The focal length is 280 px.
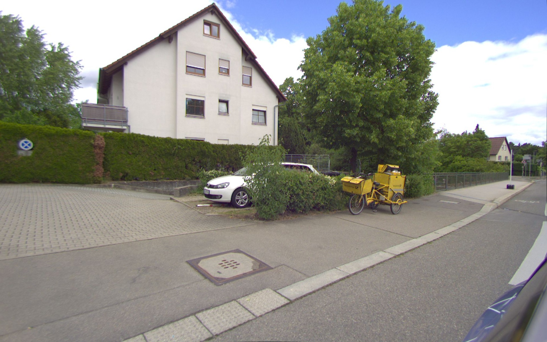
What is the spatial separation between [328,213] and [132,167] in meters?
10.9

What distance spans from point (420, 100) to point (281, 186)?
6.95 meters

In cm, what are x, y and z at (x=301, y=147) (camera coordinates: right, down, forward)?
(307, -189, 2742)

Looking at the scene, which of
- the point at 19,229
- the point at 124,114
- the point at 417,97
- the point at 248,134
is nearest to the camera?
the point at 19,229

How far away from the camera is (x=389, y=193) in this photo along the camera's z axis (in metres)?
8.82

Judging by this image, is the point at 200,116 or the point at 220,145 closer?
the point at 220,145

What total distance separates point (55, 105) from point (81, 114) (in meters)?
27.6

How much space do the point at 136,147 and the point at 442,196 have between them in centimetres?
1546

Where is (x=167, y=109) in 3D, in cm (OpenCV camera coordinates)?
(-652, -361, 1805)

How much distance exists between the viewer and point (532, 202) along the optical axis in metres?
13.5

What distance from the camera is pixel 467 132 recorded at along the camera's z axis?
5641 centimetres

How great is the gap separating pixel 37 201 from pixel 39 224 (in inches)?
125

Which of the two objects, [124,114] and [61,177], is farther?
[124,114]

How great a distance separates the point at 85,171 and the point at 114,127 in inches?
159

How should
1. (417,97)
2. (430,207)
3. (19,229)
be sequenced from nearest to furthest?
1. (19,229)
2. (430,207)
3. (417,97)

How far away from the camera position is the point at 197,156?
640 inches

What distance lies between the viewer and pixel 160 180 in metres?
15.1

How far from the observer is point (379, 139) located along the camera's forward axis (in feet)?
32.8

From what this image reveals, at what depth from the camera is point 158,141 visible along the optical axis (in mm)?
15275

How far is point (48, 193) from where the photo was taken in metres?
9.60

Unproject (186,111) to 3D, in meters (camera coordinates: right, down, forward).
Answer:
(-5.42, -3.52, 18.41)

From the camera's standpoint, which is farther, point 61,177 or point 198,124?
point 198,124

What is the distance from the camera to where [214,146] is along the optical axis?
17113 mm
